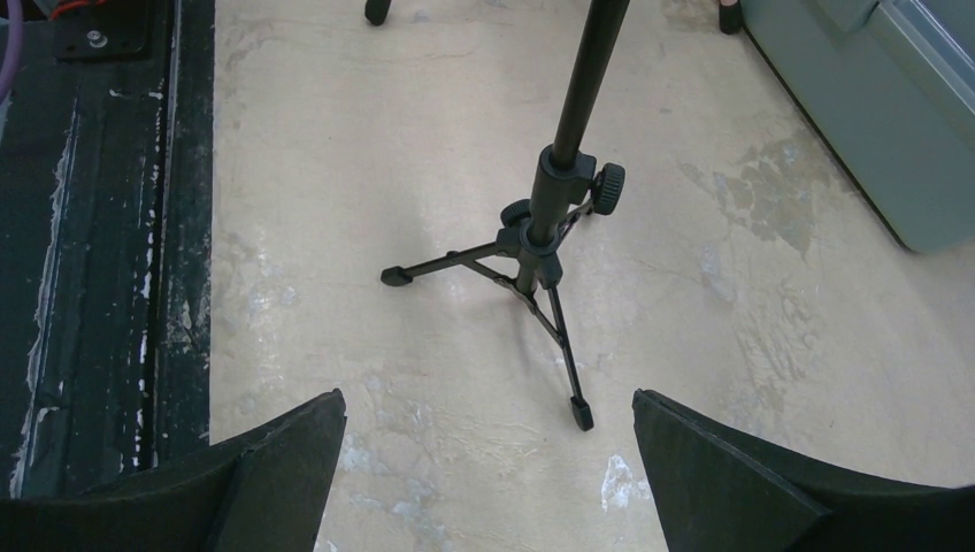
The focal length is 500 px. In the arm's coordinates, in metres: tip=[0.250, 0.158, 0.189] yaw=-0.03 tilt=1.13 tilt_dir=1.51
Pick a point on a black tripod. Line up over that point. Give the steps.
Black tripod: pixel (539, 219)
Where the gripper would land: (474, 452)
Error right in the picture ≈ 0.028 m
Error up in the picture ≈ 0.097 m
Picture right, in the arm's axes = (cos(yaw), sin(yaw)) = (cos(-0.03), sin(-0.03)) = (1.000, -0.030)
Picture up, in the arm's axes = (-sin(yaw), cos(yaw)) = (0.030, 1.000)
Move = error right × picture right + error up × picture up = 0.028 × (1.000, -0.030) + 0.097 × (0.030, 1.000) = (0.031, 0.096) m
New position = tip + move = (0.250, 0.158) + (0.031, 0.096) = (0.281, 0.254) m
Distance to move = √(0.031² + 0.096²) = 0.101 m
Lined up already (within 0.02 m)? 0.101 ≥ 0.02, so no
